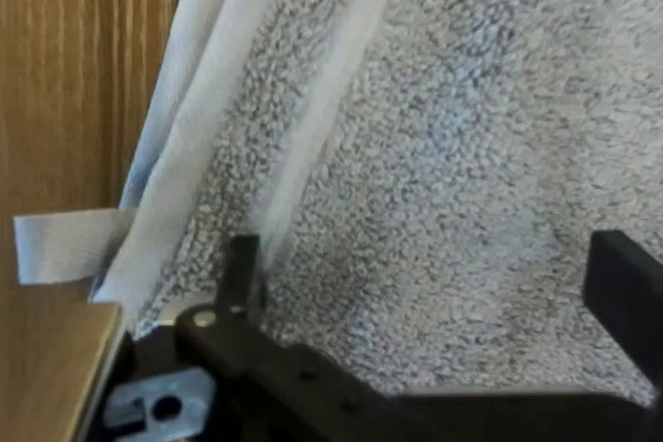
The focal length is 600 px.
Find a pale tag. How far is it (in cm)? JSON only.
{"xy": [69, 247], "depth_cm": 16.3}
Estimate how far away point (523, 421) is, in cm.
8.9
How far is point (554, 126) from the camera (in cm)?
16.6
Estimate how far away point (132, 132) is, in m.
0.16
